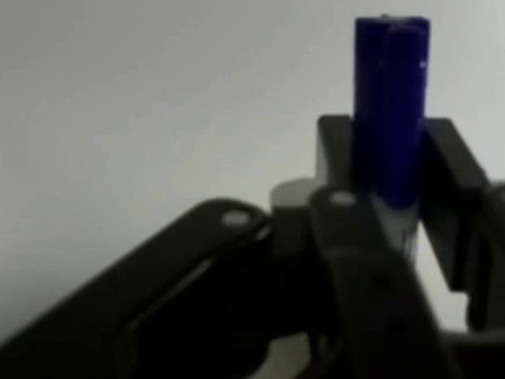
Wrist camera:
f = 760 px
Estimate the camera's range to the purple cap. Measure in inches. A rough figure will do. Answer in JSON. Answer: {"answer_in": 6}
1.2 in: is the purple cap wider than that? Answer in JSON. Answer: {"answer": false}
